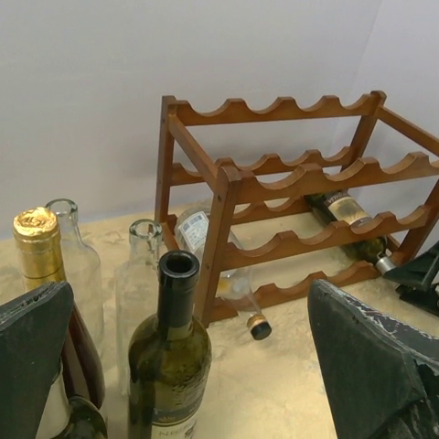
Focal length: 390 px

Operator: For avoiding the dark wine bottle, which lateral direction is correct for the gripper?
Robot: right
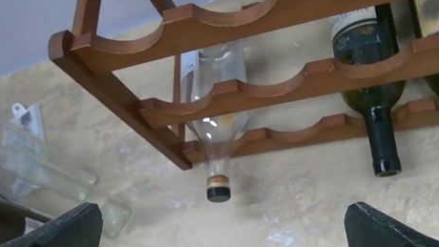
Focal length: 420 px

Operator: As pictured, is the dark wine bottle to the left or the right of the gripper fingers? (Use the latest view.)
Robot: right
